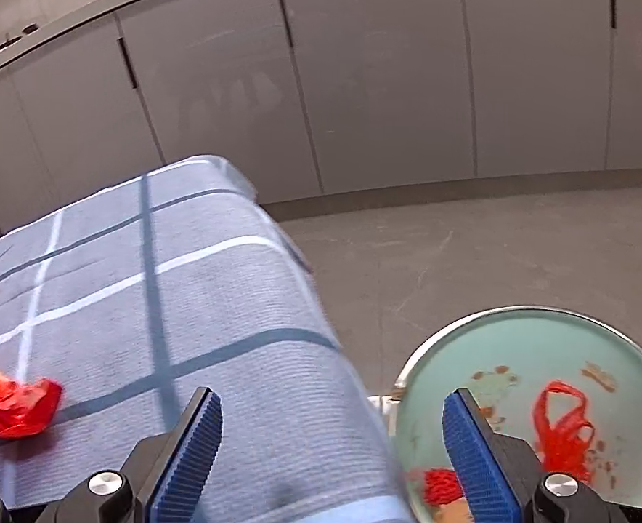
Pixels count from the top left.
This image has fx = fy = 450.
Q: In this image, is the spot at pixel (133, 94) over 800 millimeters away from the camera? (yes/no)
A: Yes
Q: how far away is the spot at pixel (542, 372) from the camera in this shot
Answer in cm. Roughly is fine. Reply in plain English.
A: Measured from the camera, the spot at pixel (542, 372) is 36 centimeters away.
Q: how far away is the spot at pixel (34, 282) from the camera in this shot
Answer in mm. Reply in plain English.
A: The z-distance from the camera to the spot at pixel (34, 282) is 330 millimeters.
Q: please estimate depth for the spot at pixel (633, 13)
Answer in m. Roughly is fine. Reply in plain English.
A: Seen from the camera, the spot at pixel (633, 13) lies at a depth of 0.82 meters.
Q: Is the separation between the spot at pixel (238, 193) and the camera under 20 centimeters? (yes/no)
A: No
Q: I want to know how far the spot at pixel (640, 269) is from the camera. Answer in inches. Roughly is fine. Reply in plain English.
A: From the lens, the spot at pixel (640, 269) is about 34 inches away.
